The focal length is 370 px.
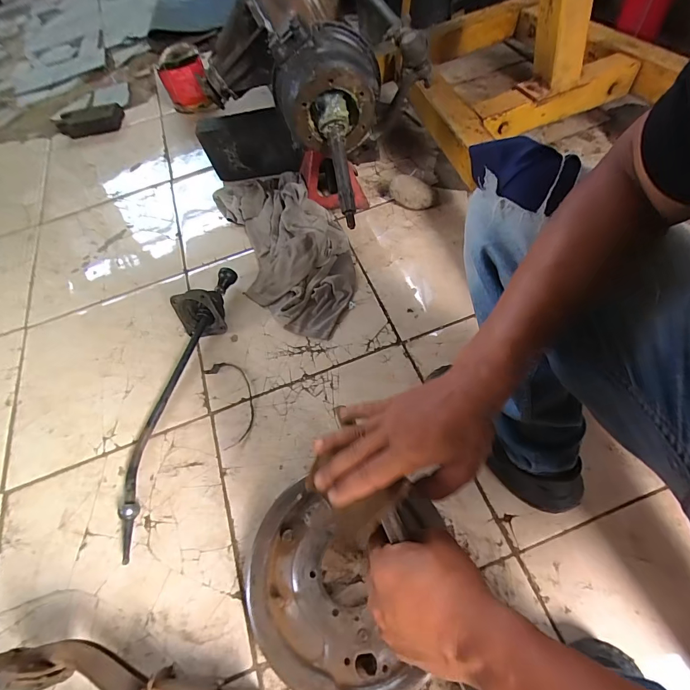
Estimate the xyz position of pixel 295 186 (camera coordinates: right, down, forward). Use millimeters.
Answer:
(-120, -386, 909)

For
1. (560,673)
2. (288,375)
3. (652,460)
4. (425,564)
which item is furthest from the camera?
(288,375)

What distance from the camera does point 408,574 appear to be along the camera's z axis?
26.6cm

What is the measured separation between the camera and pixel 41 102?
1.349 meters

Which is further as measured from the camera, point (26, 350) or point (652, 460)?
point (26, 350)

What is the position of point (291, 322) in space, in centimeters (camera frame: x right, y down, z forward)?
(-11.6, -4.9, 80.8)

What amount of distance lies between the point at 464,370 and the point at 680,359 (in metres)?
0.189

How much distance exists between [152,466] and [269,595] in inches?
12.27

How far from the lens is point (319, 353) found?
0.770 metres

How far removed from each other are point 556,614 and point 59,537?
0.775 meters

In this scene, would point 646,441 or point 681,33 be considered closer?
point 646,441

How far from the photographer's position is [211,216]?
3.242 feet

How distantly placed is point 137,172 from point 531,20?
112.9cm

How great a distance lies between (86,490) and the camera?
66.1 cm

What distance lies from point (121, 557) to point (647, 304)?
78.0 cm

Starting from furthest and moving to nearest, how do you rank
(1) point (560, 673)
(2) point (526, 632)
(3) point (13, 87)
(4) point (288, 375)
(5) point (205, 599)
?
(3) point (13, 87) > (4) point (288, 375) > (5) point (205, 599) > (2) point (526, 632) > (1) point (560, 673)

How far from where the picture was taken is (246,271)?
2.930ft

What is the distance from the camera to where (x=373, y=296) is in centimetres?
82.5

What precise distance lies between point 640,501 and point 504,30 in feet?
3.863

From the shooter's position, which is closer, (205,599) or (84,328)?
(205,599)

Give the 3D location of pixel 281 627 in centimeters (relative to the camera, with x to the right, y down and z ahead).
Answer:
(-8.8, 39.1, 51.8)

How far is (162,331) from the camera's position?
2.703ft

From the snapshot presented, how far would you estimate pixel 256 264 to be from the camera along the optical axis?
2.945 ft
